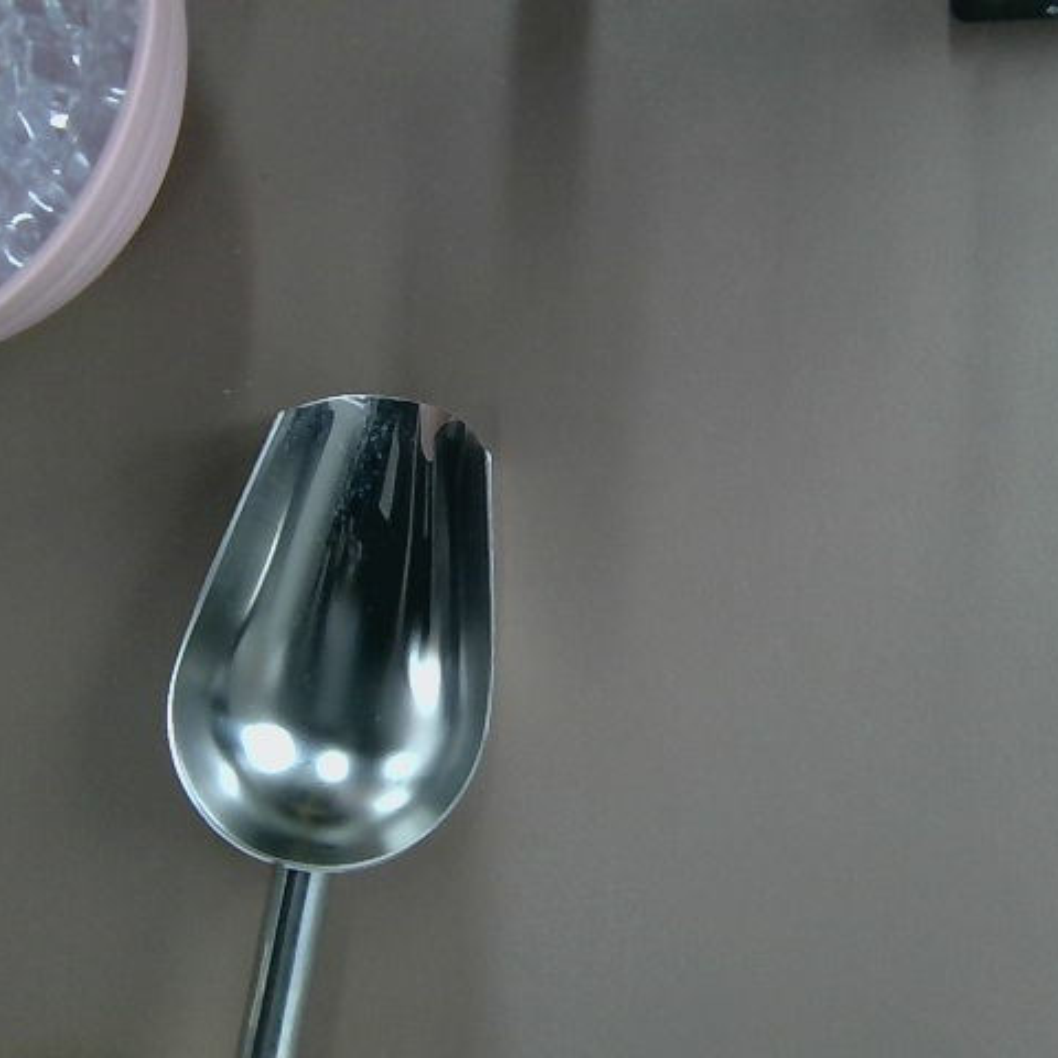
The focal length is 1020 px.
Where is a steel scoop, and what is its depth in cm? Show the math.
Position in the image: (333, 671)
Endpoints: (168, 723), (485, 731)
Size in pixels = √((485 - 168)² + (731 - 723)²) = 317 px
Real size ≈ 9.8 cm
Distance from the camera = focal length · real size / size in pixels = 1020 · 9.8 / 317 = 31.5 cm
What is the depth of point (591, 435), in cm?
34.9
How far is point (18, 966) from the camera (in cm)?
36.3
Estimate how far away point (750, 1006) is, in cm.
35.7
